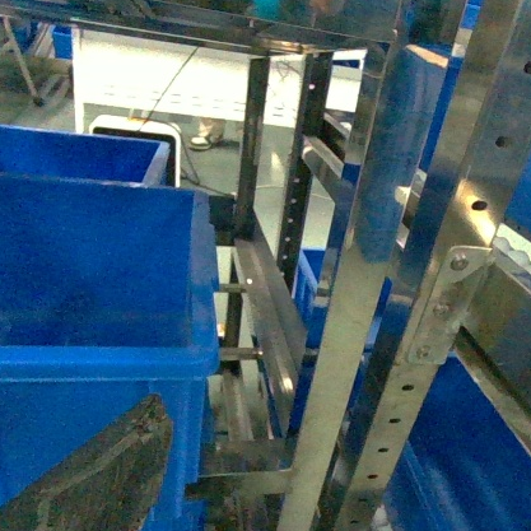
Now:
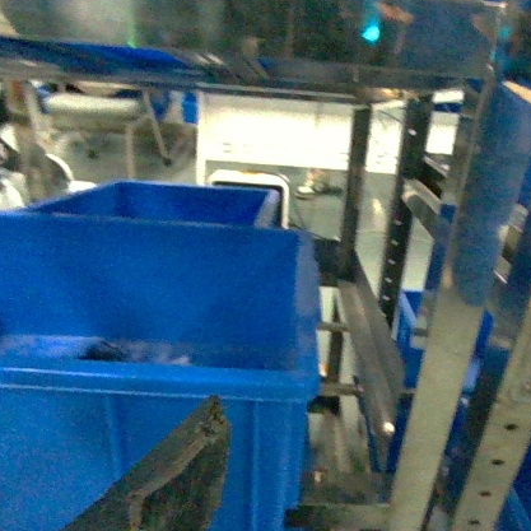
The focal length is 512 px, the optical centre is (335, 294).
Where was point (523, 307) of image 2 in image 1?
[421, 273]
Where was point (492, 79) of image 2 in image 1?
[396, 42]
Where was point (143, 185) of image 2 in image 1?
[8, 130]
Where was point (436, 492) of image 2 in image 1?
[337, 449]
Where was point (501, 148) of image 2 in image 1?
[403, 111]
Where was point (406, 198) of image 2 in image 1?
[305, 154]
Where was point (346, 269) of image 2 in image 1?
[244, 227]
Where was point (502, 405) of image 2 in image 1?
[400, 367]
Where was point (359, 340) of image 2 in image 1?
[258, 301]
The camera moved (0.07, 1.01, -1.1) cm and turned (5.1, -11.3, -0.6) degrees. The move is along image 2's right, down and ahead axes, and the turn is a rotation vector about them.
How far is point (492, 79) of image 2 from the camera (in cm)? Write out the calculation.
Match in image 1: (396, 42)
Lens distortion: small
With the camera's turn undone = (396, 42) rotated by (-5.1, 11.3, 0.6) degrees = (500, 88)
Disparity in y = 88 - 79 = 9 px, too small to triangulate
Depth: about 27.6 cm
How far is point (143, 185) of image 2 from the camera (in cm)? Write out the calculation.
Match in image 1: (8, 130)
Lens distortion: small
With the camera's turn undone = (8, 130) rotated by (-5.1, 11.3, 0.6) degrees = (142, 189)
Disparity in y = 189 - 185 = 4 px, too small to triangulate
Depth: about 107.4 cm
